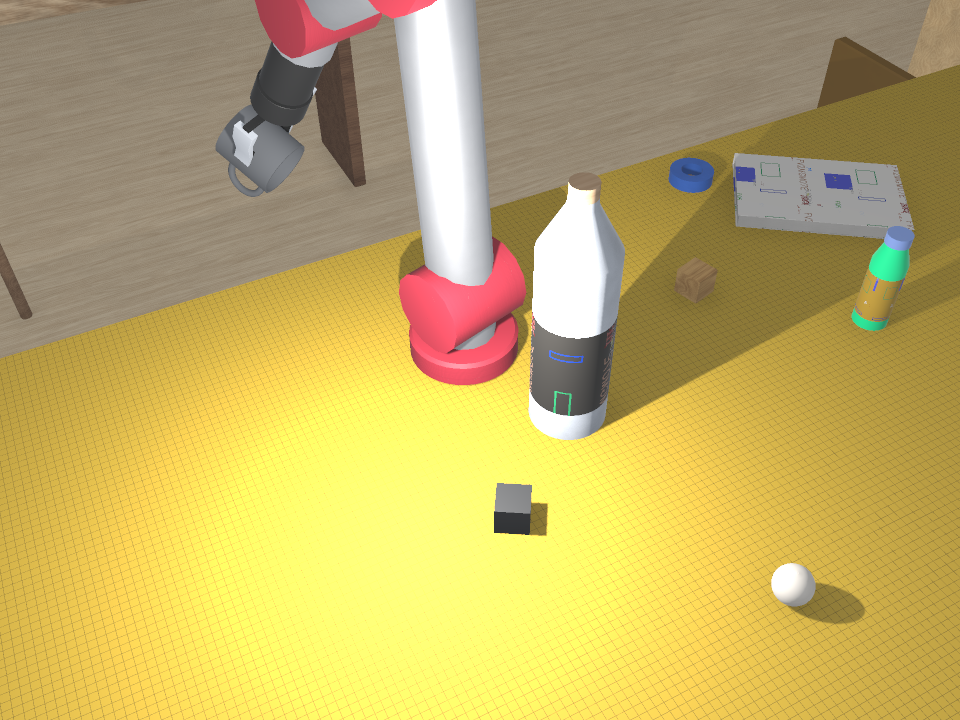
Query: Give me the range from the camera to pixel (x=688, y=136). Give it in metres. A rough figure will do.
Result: 2.9 m.
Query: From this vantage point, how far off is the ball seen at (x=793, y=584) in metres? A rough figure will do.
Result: 0.9 m.
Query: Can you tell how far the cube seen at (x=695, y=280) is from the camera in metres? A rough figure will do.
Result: 1.2 m.
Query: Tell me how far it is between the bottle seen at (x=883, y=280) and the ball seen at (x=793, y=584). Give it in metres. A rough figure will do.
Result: 0.4 m.
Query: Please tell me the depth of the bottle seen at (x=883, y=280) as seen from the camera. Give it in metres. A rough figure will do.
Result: 1.1 m.
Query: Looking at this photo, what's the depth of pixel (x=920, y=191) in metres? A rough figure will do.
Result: 1.4 m.
